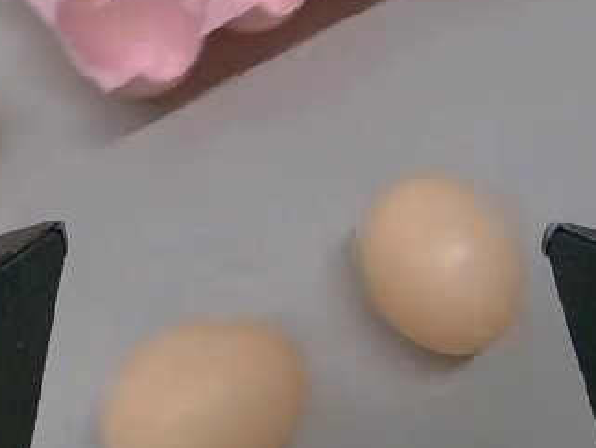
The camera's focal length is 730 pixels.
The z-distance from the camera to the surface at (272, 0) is 0.245 m.
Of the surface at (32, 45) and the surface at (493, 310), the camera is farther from the surface at (32, 45).
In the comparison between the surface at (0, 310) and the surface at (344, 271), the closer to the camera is the surface at (0, 310).
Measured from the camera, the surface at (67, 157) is 0.225 m away.
